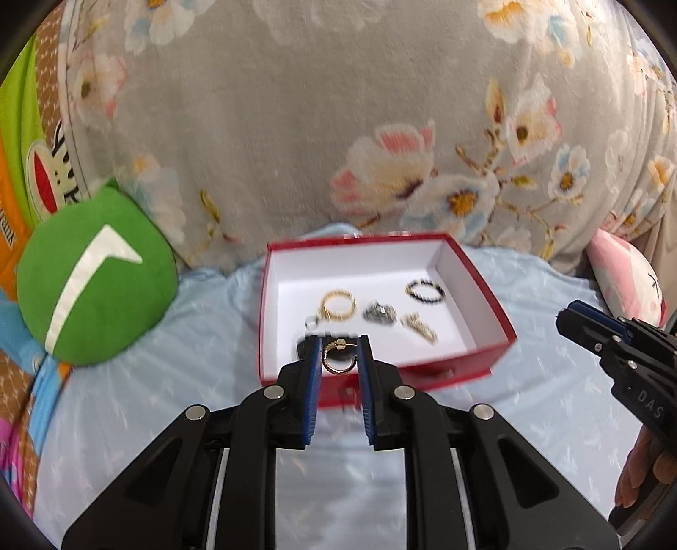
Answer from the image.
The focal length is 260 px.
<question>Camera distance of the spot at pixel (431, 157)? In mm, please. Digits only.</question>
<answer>394</answer>
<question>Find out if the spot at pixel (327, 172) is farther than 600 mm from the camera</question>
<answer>No</answer>
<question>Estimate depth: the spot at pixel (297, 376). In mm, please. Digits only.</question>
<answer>86</answer>
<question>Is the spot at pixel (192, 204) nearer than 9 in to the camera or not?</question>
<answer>No</answer>
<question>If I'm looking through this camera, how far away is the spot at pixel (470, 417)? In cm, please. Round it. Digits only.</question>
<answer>6</answer>
